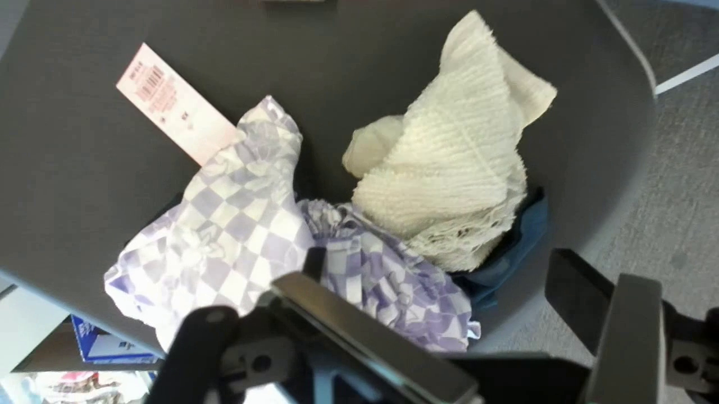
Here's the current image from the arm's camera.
> Does the dark blue cloth @ (526, 242) lie beyond 15cm of the camera? Return a boolean.
True
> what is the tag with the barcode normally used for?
it's used to show product info and let a store scan the item for its price.
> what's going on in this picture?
a gripper is over a dark surface holding a few crumpled fabric items, including a checkered one with a tag, a cream one and a dark blue one.
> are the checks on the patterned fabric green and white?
no, they're purple and white
